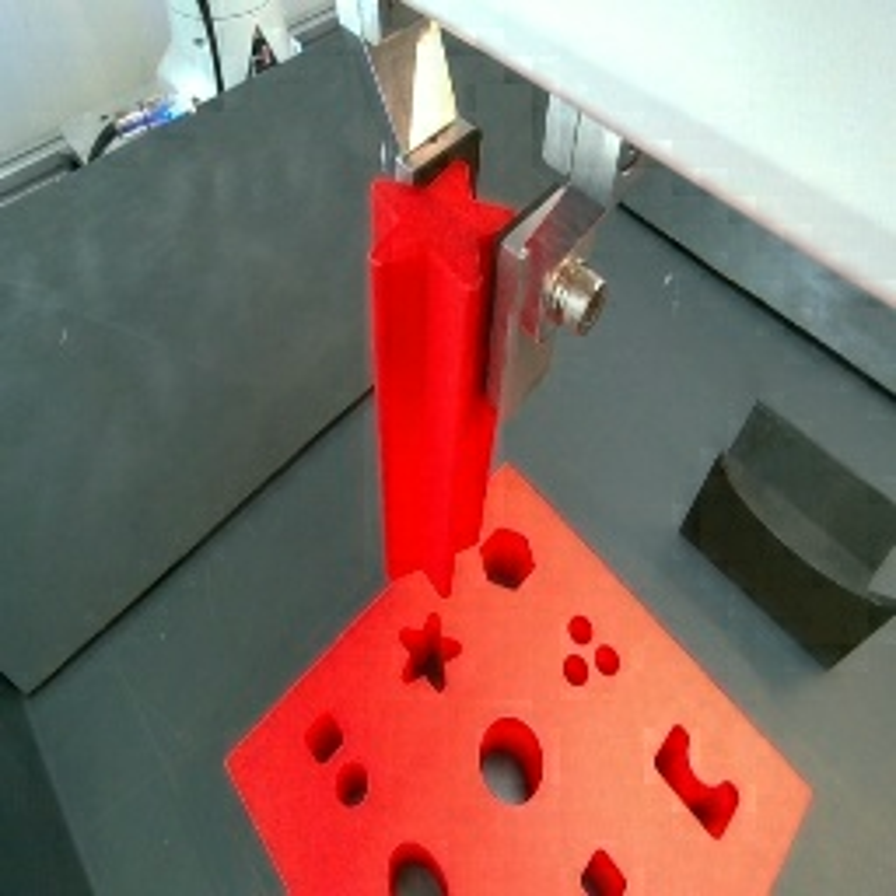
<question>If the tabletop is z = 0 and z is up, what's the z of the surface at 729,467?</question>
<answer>about 2.5 in</answer>
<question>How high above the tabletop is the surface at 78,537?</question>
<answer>about 1.7 in</answer>
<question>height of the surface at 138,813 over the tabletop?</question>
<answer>about 0.0 in</answer>
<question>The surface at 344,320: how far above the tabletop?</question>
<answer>about 1.8 in</answer>
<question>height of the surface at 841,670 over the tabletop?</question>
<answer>about 0.0 in</answer>
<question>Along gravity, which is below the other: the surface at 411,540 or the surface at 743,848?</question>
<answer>the surface at 743,848</answer>
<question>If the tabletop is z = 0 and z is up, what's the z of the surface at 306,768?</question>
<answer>about 1.9 in</answer>
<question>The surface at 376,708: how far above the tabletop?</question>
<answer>about 2.0 in</answer>
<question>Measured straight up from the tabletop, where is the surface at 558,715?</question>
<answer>about 2.0 in</answer>
